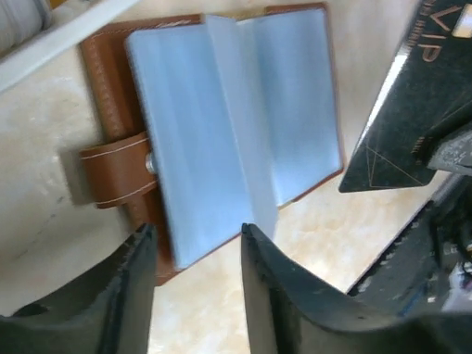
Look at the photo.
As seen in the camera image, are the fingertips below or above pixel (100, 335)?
Above

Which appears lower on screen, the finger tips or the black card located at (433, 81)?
The finger tips

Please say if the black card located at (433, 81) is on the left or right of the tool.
Right

